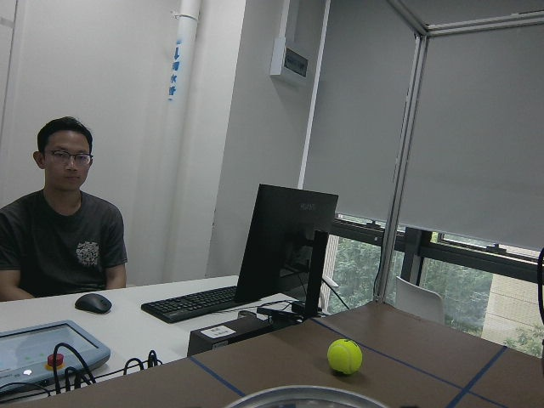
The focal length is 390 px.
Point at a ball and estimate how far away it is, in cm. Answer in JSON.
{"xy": [344, 354], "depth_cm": 77.4}
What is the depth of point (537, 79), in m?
2.03
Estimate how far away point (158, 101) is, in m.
2.52
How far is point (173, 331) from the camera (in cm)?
109.5
